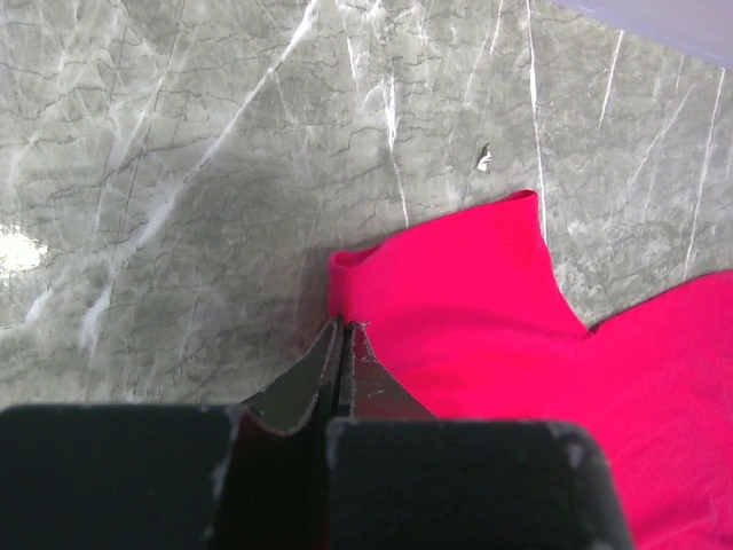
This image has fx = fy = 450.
What's the depth of pixel <301, 330> in this frame? Tell me briefly.
It's about 0.188 meters away.
how far apart pixel <663, 356> and pixel <683, 260>
Tell me briefly.
Roughly 0.080 meters.
Pixel <388, 20> from pixel <229, 344>, distance? Tell me briefly.
Just about 0.155 meters.
Depth reading at pixel <178, 382>? Tell me briefly.
It's about 0.164 meters away.
Which is at a greater distance from the camera, pixel <452, 77> or pixel <683, 260>? Tell me briefly.
Probably pixel <683, 260>.
Report the depth value at pixel <229, 344>. Tell me briefly.
Roughly 0.173 meters.
Of pixel <663, 356> and pixel <388, 20>, which lies nearer to the camera? Tell me briefly.
Pixel <388, 20>, by the look of it.
